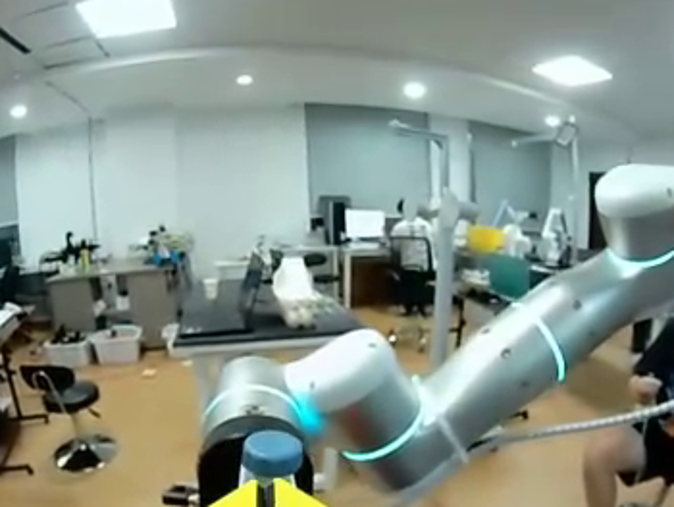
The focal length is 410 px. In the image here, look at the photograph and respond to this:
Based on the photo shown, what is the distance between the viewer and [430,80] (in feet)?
12.744

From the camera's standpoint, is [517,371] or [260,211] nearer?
[517,371]

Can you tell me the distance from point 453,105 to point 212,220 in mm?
3339

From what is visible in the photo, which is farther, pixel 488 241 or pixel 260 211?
pixel 260 211

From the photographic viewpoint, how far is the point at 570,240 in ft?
14.319

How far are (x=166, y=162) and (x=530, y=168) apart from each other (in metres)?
5.370

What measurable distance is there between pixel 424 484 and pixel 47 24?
3.074m

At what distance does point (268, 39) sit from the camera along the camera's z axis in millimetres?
3064

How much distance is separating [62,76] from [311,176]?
312.2 centimetres

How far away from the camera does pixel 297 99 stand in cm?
469.6

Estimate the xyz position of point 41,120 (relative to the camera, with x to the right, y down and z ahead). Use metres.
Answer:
(-3.254, -1.737, 3.660)

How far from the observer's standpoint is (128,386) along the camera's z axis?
2518 mm

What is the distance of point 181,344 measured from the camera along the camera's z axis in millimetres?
1295

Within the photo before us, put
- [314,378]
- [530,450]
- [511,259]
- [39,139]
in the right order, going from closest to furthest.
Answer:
[314,378] < [530,450] < [511,259] < [39,139]

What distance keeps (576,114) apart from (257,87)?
12.538 feet

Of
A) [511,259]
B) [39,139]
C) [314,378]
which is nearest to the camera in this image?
[314,378]

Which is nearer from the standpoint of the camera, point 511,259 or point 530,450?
point 530,450

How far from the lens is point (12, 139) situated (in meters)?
3.920

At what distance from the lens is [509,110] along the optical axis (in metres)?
4.826

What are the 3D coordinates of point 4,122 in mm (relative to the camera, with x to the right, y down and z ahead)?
(-3526, -1702, 3293)

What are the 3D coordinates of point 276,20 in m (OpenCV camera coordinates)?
(-0.359, -1.770, 2.695)

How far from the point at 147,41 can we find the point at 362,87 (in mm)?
2354

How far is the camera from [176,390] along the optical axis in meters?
2.544
